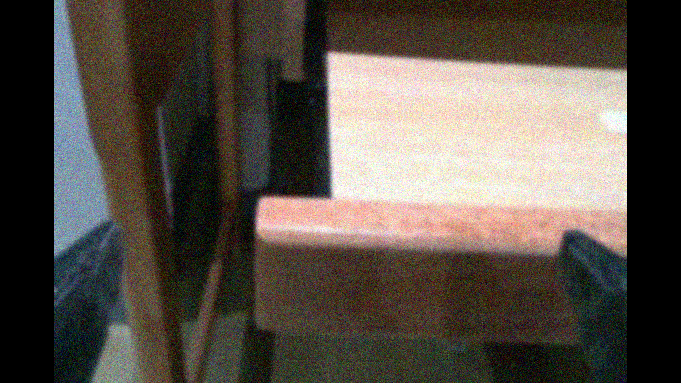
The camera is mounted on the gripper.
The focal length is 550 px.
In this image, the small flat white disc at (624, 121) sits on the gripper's right.
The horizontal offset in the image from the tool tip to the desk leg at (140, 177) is 120mm to the left.
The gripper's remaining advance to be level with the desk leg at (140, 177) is 259mm.
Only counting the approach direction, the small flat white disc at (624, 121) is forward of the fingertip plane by 164mm.
